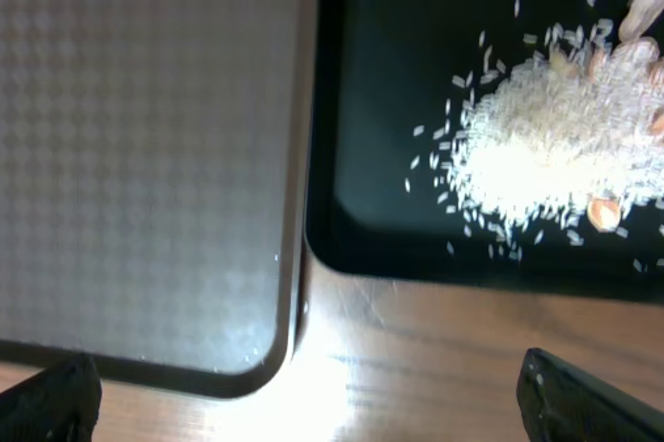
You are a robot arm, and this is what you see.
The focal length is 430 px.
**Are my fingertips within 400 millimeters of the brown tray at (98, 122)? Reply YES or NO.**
YES.

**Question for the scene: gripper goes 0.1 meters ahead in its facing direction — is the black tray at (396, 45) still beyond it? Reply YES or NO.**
YES.

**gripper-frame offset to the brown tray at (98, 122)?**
Left: 135 millimeters; up: 22 millimeters; forward: 213 millimeters.

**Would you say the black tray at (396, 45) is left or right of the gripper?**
Right.

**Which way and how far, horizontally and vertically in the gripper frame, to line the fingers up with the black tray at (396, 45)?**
Right: 54 millimeters; up: 69 millimeters.

